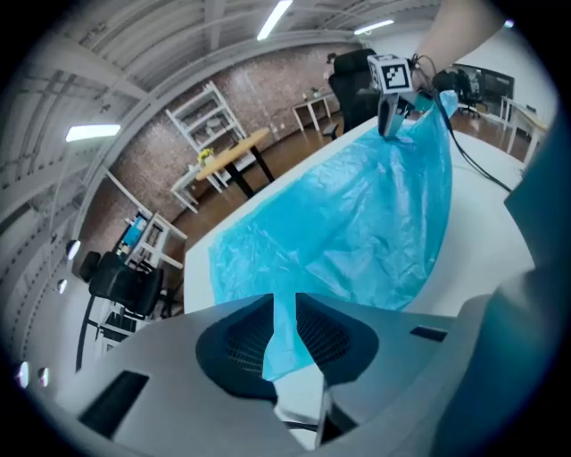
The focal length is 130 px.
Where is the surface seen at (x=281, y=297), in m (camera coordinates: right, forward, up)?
(-0.001, 0.152, -0.089)

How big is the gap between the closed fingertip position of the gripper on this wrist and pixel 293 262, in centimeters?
6.7

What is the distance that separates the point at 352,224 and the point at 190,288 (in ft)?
1.052

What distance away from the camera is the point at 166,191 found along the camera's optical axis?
9.042ft

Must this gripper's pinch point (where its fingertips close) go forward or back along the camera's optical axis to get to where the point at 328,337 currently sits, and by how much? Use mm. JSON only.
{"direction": "back", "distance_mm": 34}

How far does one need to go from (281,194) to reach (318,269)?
0.187 meters

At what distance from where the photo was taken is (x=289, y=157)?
94.76 inches

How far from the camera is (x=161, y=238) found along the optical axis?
2811mm

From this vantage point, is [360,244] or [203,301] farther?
[203,301]

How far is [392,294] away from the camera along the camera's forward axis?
0.103m

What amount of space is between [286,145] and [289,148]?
354 mm

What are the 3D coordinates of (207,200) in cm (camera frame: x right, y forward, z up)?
(-174.3, 289.0, 57.5)

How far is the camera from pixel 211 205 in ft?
8.399

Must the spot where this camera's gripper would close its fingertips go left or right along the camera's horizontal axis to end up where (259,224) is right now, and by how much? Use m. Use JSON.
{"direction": "left", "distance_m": 0.053}

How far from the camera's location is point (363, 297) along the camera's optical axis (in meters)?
0.115

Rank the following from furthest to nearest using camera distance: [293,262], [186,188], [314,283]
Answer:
[186,188] → [293,262] → [314,283]

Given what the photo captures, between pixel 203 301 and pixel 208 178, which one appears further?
pixel 208 178

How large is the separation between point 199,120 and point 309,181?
2954 millimetres

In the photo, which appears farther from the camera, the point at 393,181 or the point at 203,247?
the point at 203,247

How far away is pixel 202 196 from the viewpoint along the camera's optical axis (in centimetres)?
326.0

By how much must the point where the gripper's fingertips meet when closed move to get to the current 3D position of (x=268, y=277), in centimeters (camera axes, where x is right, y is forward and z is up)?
(-2.7, 6.8, -1.9)

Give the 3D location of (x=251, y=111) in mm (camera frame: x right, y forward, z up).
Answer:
(-753, 2662, 2779)

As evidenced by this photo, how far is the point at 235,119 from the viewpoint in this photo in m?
2.162

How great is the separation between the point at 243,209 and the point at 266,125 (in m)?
3.700

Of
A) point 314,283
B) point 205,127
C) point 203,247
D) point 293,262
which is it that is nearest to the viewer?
point 314,283

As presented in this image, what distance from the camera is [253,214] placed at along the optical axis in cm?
28.8

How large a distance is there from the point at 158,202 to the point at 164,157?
1174 mm
